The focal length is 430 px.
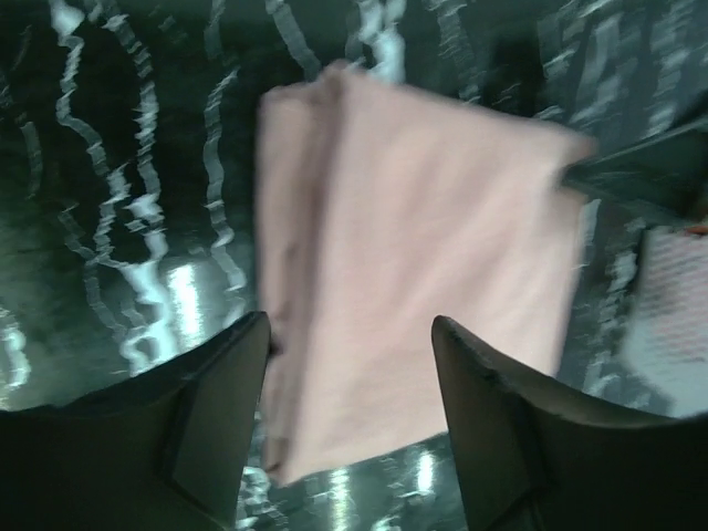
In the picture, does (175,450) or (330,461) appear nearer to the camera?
(175,450)

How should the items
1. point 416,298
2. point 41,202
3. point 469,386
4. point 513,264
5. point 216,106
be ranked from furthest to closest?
point 513,264 → point 416,298 → point 216,106 → point 41,202 → point 469,386

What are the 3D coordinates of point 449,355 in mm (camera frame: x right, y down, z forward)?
(28, 26, 130)

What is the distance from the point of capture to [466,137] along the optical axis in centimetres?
23.0

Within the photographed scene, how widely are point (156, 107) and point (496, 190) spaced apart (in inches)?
7.11

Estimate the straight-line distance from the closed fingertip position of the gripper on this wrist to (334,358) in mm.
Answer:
77

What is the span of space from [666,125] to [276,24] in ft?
1.302

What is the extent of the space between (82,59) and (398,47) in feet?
0.476

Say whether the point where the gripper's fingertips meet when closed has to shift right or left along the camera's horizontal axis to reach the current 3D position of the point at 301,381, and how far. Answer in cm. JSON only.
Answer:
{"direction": "left", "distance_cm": 2.5}

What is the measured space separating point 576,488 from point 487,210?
207 millimetres

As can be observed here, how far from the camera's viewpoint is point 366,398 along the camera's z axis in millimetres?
247

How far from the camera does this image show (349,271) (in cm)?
20.8

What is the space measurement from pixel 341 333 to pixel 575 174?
7.50 inches

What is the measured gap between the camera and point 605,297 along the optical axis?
0.431 metres

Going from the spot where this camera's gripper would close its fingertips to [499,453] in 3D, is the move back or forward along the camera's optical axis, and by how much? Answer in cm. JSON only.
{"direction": "back", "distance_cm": 6.3}

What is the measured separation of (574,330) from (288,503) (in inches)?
12.02

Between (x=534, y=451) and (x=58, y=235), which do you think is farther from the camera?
(x=58, y=235)

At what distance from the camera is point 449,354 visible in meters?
0.130

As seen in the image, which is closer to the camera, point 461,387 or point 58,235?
point 461,387

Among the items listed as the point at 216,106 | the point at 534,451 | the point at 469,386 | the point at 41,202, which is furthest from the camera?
the point at 216,106

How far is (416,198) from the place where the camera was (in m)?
0.220

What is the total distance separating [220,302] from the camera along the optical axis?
0.683 feet

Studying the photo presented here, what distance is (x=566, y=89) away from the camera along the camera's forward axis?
30.8 centimetres

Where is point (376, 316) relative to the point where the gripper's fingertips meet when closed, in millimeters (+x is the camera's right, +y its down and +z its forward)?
(13, 6, 82)

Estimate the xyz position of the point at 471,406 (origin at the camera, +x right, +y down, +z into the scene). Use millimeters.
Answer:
(29, 34, 107)

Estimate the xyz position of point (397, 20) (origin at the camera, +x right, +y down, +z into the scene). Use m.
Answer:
(0.021, -0.127, 0.219)

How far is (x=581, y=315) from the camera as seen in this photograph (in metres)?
0.415
